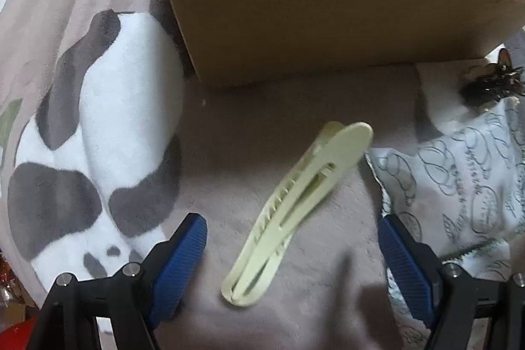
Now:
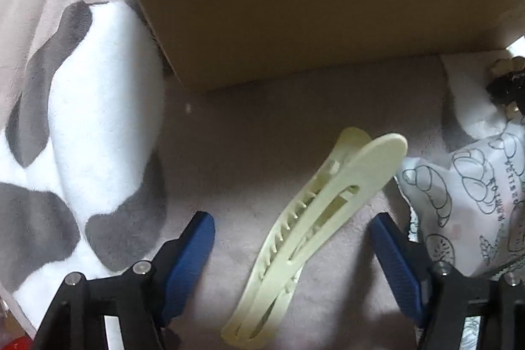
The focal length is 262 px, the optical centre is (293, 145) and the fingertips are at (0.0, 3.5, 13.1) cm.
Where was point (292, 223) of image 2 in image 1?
[283, 196]
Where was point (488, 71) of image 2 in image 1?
[461, 77]
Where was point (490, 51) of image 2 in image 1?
[464, 60]
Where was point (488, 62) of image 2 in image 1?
[461, 69]
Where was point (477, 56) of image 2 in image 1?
[451, 64]
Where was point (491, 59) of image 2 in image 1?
[464, 67]
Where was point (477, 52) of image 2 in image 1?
[451, 61]
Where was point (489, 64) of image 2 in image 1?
[463, 71]
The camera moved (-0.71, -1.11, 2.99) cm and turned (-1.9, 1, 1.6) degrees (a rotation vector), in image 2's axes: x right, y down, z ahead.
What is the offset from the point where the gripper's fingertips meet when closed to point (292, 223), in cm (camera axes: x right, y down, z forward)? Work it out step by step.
Same point in image 1: (283, 196)
Lens distortion: small
Corrected for the turn = (283, 196) rotated by (1.9, -1, -1.6) degrees = (280, 187)
Shift in y = 187 - 223 = -36 px
Pixels from centre = 187 - 145 = 42 px
Depth = (focal length * move down - pixels from centre * move ahead) / shift = (262 * (-1.11) - 42 * 2.99) / (-36) = (-290.82 - 125.58) / (-36) = -416.4 / (-36) = 11.6 cm
Right of the camera: about -0.1 cm
Down from the camera: about 3.6 cm
Offset = (right, down, depth) - fingertips = (-0.1, 3.6, 11.6) - (0.0, 3.5, 13.1) = (-0.1, 0.1, -1.5) cm
Would the fingertips close on that exact spot? yes
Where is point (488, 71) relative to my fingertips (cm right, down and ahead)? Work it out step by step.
Same point in image 1: (461, 77)
Lens distortion: too large to triangulate
Depth: about 13.6 cm
Right of the camera: about 13.2 cm
Down from the camera: about -5.1 cm
Offset = (right, down, depth) - fingertips = (13.2, -5.1, 13.6) - (0.0, 3.5, 13.1) = (13.2, -8.6, 0.5) cm
Would the fingertips close on that exact spot? no
